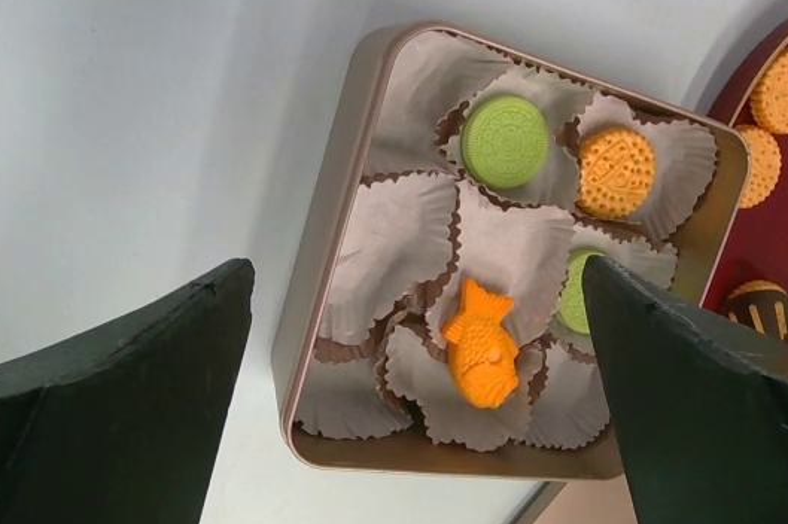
- Shifting the orange fish-shaped cookie near column 481, row 346 which way, left or right in the camera view, would widen the horizontal gap between it and the orange dotted cookie near column 614, row 170?
- Left
- A card covers exactly one half of the image, left or right. Which half must it be if the orange dotted cookie near column 614, row 170 is hidden?
- Right
- Taking image rows numbered from the top, is the row of the orange fish-shaped cookie near column 481, row 346 minus the row of the green round cookie near column 507, row 140 positive or negative?
- Positive
